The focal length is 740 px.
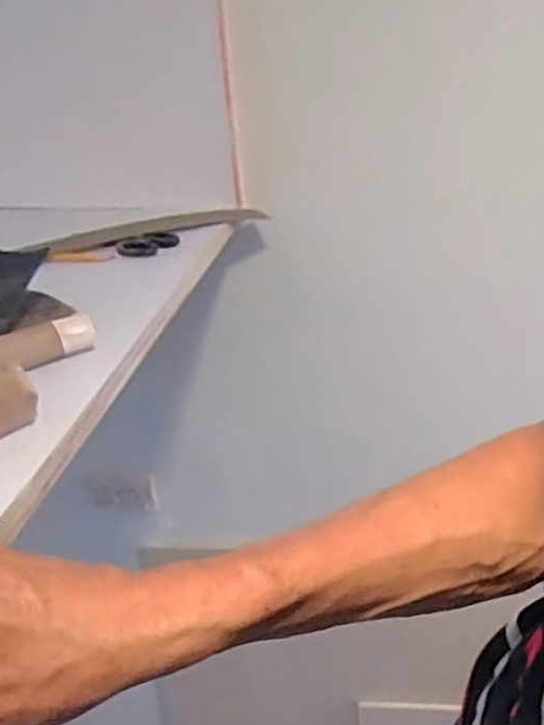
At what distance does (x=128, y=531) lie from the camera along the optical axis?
1246 millimetres

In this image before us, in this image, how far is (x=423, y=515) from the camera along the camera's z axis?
0.327 meters

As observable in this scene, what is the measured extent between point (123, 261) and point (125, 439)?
1.519ft

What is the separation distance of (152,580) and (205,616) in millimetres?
23

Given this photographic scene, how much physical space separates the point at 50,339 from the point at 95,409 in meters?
0.074

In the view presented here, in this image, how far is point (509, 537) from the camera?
1.089ft

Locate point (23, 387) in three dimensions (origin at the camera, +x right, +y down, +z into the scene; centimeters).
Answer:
(-16.1, 1.9, 49.9)

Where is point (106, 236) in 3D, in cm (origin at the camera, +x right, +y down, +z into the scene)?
(-17.6, -13.0, 84.5)

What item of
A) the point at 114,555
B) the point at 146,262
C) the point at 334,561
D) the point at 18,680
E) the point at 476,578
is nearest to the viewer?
the point at 18,680

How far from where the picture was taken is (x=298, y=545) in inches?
11.61

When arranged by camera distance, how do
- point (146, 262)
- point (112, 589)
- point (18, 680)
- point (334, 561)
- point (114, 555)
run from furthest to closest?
point (114, 555) > point (146, 262) > point (334, 561) > point (112, 589) > point (18, 680)

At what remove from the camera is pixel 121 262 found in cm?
80.7

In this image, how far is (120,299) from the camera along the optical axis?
830 mm

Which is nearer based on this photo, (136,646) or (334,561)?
(136,646)

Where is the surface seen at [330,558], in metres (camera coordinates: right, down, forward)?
(0.024, 0.081, 0.295)

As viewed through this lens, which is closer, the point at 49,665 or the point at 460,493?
the point at 49,665

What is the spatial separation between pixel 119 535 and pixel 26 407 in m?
0.793

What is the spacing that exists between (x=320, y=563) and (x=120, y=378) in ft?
1.066

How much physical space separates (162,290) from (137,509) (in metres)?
0.527

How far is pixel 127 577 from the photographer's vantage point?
0.267m

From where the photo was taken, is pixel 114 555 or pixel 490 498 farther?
pixel 114 555

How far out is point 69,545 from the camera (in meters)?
1.212

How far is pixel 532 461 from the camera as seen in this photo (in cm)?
36.0
